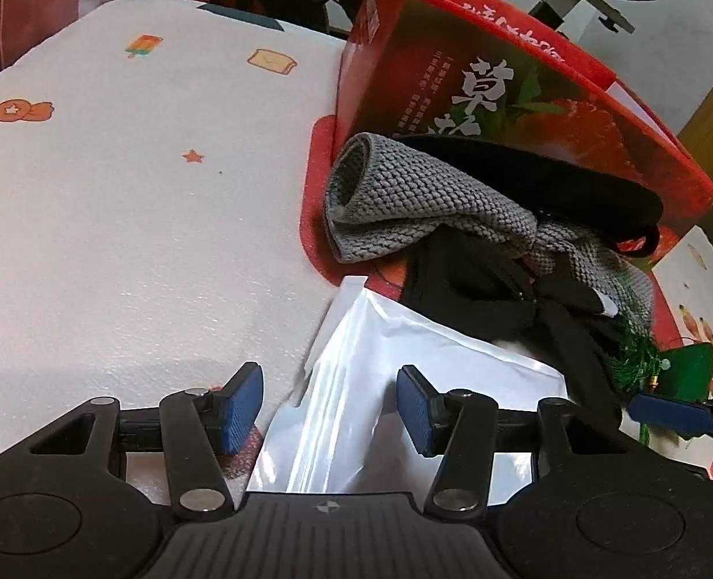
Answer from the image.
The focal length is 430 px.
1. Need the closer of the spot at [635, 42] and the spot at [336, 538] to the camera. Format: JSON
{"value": "spot at [336, 538]"}
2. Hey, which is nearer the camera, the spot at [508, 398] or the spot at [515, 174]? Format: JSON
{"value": "spot at [508, 398]"}
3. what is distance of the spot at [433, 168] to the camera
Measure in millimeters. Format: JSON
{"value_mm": 192}
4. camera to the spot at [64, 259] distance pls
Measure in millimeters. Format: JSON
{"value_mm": 159}
